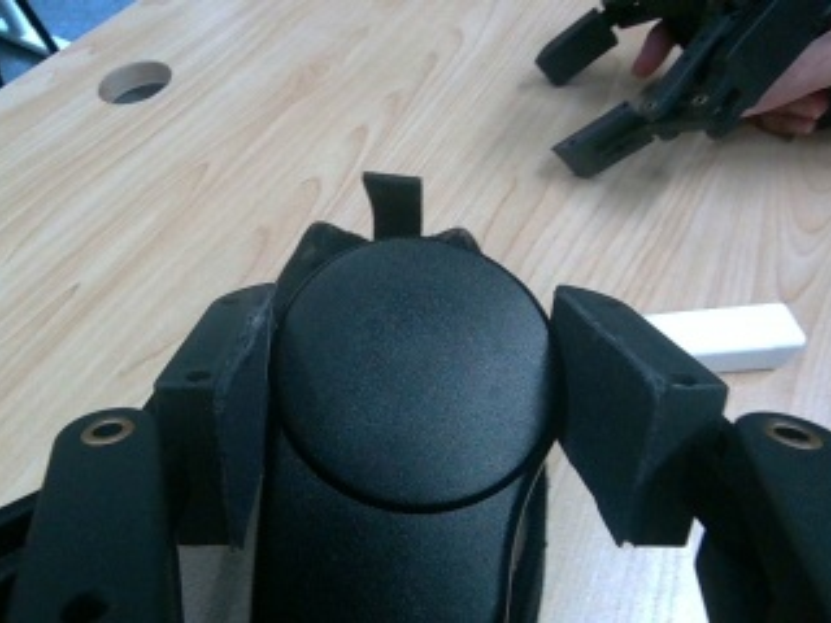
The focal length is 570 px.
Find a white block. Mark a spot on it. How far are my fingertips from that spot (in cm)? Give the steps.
Where the fingertips would meet: pixel (409, 349), depth ≈ 11.4 cm
White block: pixel (738, 338), depth ≈ 20.4 cm
Ahead = object depth - fingertip depth = 20.4 - 11.4 = 9.0 cm
Right of the fingertips ≈ 12.8 cm
Down from the fingertips ≈ 0.2 cm
Distance = √(ahead² + right² + down²) = √(9.0² + 12.8² + 0.2²) = 15.6 cm
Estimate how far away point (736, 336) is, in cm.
20.4
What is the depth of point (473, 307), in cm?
9.5
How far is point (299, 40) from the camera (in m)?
0.39
